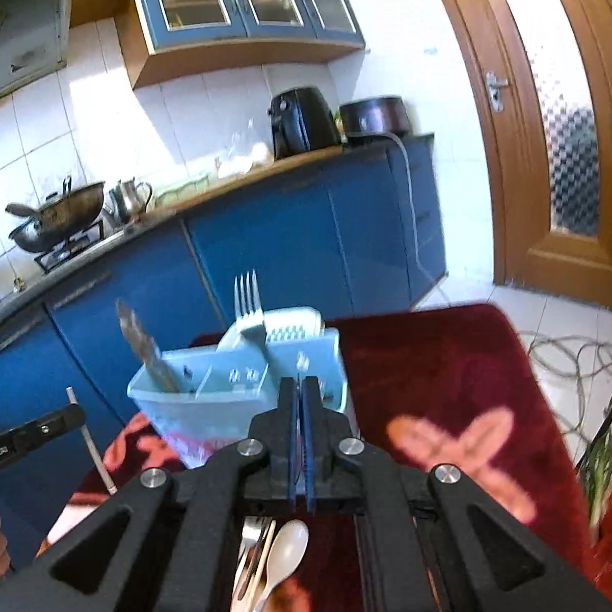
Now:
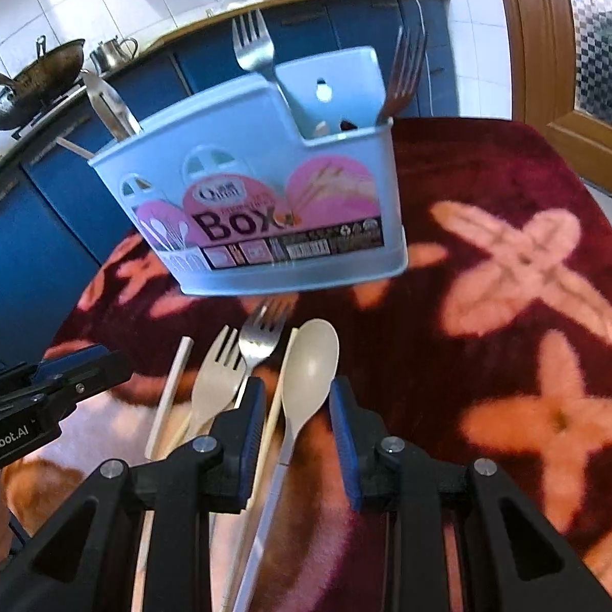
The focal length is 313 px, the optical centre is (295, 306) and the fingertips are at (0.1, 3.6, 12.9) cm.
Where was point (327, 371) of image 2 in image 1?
[297, 555]
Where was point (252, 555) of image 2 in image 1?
out of view
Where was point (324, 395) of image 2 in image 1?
[294, 568]
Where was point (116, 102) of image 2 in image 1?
[142, 331]
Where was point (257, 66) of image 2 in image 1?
[251, 332]
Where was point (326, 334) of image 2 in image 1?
[300, 529]
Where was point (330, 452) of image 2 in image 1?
[297, 598]
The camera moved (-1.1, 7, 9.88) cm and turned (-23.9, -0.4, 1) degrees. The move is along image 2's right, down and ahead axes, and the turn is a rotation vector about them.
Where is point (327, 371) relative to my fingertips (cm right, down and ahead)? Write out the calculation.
Same point in image 1: (297, 555)
Lens distortion: large, but it mostly cancels out here
Corrected for the turn = (297, 555) rotated by (23.9, 0.4, -1) degrees = (301, 387)
Shift in x = 301 − 327 = -26 px
Pixels from centre = 301 − 295 = 6 px
Depth = (focal length × move right − pixels from centre × move ahead) ÷ shift = (313 × (-1.1) − 6 × 9.88) ÷ (-26) = (-344.3 − 59.28) ÷ (-26) = -403.58 ÷ (-26) = 15.5 cm
Right of the camera = (x − centre x) × depth ÷ focal length = (327 − 295) × 15.5 ÷ 313 = 1.6 cm
Down from the camera = (y − centre y) × depth ÷ focal length = (371 − 306) × 15.5 ÷ 313 = 3.2 cm
Offset = (right, down, depth) − fingertips = (1.6, 3.2, 15.5) − (0.1, 3.6, 12.9) = (1.5, -0.4, 2.6) cm
If I closed now, would that point be between the fingertips? no
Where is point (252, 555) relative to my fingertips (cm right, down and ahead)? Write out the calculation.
Same point in image 1: out of view, so can't triangulate
Estimated depth ≈ 11.5 cm
Right of the camera ≈ -2.1 cm
Down from the camera ≈ 12.0 cm
Offset = (right, down, depth) − fingertips = (-2.1, 12.0, 11.5) − (0.1, 3.6, 12.9) = (-2.2, 8.4, -1.4) cm
If I closed now, would that point be between the fingertips? no
